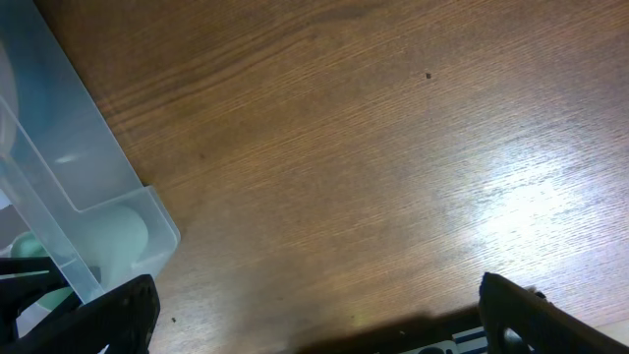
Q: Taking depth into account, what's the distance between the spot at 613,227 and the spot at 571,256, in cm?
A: The distance is about 4.4 centimeters.
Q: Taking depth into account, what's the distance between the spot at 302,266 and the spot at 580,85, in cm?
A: The distance is about 30.5 centimeters.
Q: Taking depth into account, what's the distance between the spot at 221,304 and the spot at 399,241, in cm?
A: The distance is about 21.1 centimeters.
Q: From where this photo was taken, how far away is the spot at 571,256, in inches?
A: Looks like 12.3 inches.
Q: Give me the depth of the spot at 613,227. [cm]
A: Looks like 30.1 centimeters.
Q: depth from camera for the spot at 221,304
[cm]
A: I'd say 36.3 centimeters.
